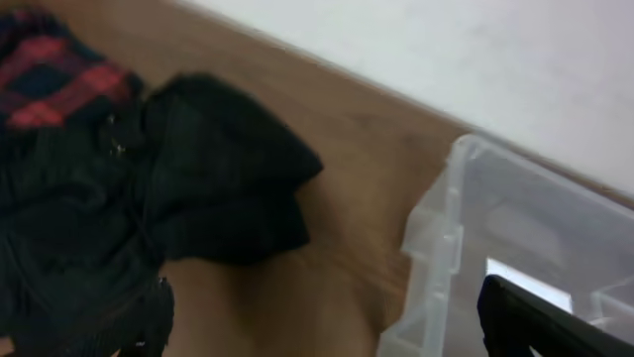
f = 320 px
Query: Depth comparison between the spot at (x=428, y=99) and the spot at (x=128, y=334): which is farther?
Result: the spot at (x=428, y=99)
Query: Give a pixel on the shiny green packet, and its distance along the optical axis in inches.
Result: I can't tell, because I don't see any shiny green packet.
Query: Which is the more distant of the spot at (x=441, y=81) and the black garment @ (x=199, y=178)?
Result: the spot at (x=441, y=81)
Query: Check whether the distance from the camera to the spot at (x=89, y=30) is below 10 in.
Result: no
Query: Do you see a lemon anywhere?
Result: no
